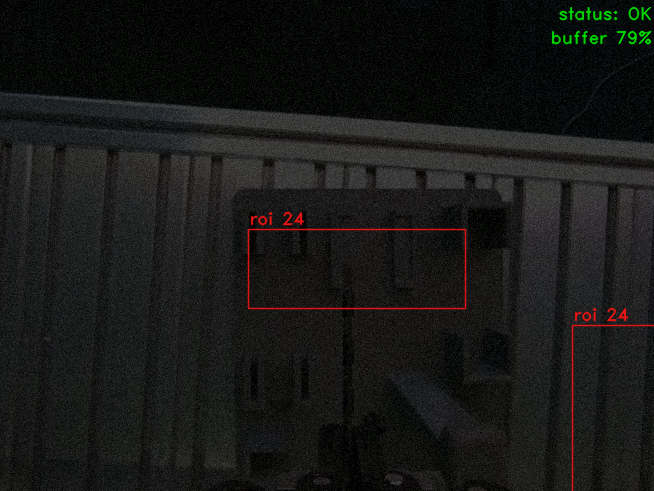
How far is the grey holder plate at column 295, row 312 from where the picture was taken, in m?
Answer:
Around 0.360 m.
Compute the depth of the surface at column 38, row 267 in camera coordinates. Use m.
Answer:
Around 0.352 m.
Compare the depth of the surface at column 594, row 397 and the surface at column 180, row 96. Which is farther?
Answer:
The surface at column 180, row 96.
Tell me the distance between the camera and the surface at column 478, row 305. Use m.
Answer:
Around 0.371 m.
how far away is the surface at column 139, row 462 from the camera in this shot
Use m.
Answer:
Around 0.357 m.
